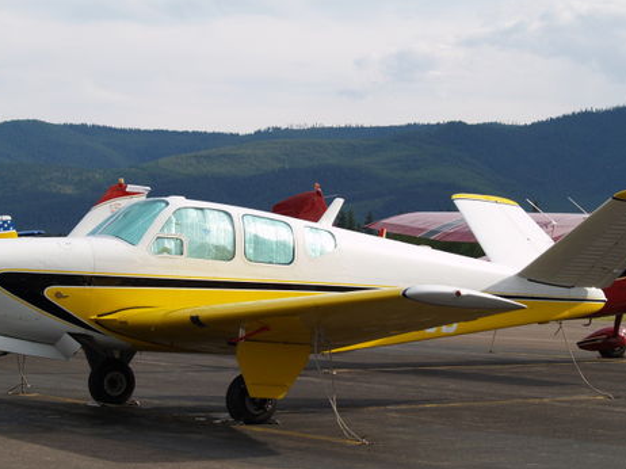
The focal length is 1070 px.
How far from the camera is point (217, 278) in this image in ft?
35.2

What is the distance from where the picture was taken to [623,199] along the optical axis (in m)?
11.4

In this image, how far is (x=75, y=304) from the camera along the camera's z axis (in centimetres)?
1012

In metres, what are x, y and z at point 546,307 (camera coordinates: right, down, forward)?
(2.66, 0.83, 12.24)

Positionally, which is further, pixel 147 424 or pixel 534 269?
pixel 534 269

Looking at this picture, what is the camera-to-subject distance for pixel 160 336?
10.2 m

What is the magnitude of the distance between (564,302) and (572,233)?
0.90 meters

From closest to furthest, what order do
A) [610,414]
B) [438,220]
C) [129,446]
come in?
[129,446] → [610,414] → [438,220]

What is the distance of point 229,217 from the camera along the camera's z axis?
1093 centimetres

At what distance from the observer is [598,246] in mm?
11875

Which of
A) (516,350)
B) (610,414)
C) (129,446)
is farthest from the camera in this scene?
(516,350)

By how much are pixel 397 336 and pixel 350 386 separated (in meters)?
2.81

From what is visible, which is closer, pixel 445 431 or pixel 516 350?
pixel 445 431

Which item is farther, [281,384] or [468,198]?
[468,198]

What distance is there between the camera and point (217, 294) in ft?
35.0

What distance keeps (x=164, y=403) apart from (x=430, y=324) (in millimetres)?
3969

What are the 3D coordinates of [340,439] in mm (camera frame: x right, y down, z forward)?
(251, 1853, 9654)

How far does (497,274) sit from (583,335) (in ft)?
60.1

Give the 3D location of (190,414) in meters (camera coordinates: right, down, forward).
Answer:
(-1.30, 1.90, 11.29)

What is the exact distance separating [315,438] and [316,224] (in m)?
2.77

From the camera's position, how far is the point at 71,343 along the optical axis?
10257 millimetres

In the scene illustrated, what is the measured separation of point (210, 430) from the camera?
10.1m

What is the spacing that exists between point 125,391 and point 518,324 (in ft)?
15.1
